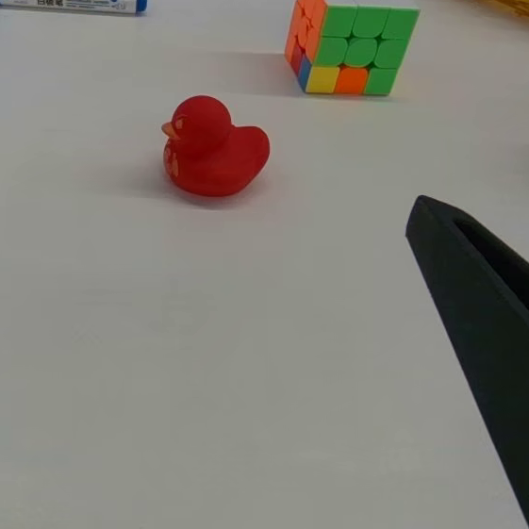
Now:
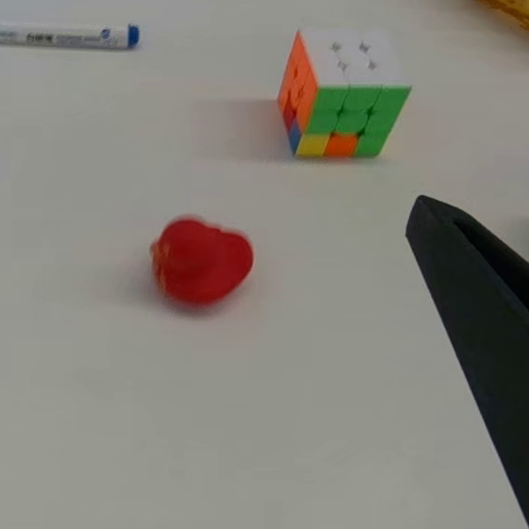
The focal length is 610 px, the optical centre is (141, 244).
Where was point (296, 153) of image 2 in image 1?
[306, 90]
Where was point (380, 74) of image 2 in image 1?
[387, 0]
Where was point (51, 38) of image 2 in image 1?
[61, 1]
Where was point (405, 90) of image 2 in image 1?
[414, 14]
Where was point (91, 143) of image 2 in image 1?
[99, 78]
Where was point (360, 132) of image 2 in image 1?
[370, 64]
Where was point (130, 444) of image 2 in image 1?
[140, 309]
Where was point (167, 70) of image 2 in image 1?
[174, 31]
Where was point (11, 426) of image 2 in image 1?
[7, 290]
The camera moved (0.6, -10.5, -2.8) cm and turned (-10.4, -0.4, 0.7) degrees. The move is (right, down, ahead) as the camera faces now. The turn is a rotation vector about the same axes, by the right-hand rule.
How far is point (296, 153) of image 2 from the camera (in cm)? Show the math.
In image 1: (306, 90)
Lens distortion: small
Without the rotation = (306, 90) rotated by (10.4, 0.4, -0.7) degrees = (319, -38)
Disparity in y = -38 - 153 = -191 px
Pixels from centre = -38 - 244 = -282 px
Depth = (focal length * move down - pixels from centre * move ahead) / disparity = (610 * (-10.5) - (-282) * (-2.8)) / (-191) = (-6405 - 789.6) / (-191) = -7194.6 / (-191) = 37.7 cm
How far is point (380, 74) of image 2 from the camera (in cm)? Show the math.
In image 1: (387, 0)
Lens distortion: small
Without the rotation = (387, 0) rotated by (10.4, 0.4, -0.7) degrees = (412, -145)
Disparity in y = -145 - 74 = -219 px
Pixels from centre = -145 - 244 = -389 px
Depth = (focal length * move down - pixels from centre * move ahead) / disparity = (610 * (-10.5) - (-389) * (-2.8)) / (-219) = (-6405 - 1089.2) / (-219) = -7494.2 / (-219) = 34.2 cm
